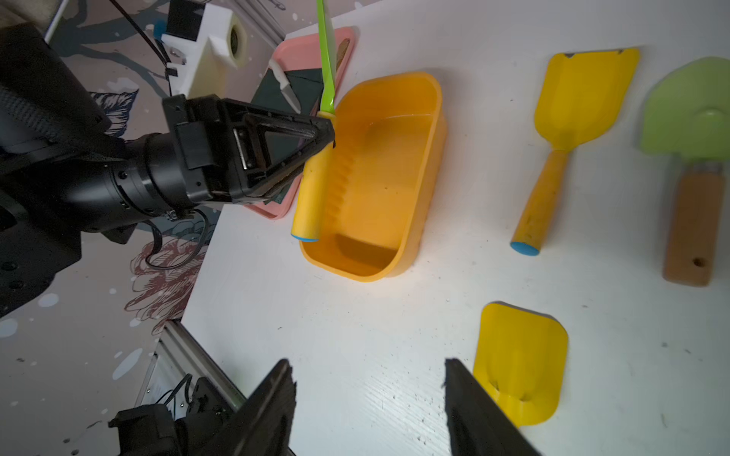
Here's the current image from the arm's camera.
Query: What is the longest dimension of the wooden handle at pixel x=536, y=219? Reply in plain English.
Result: 107 millimetres end to end.
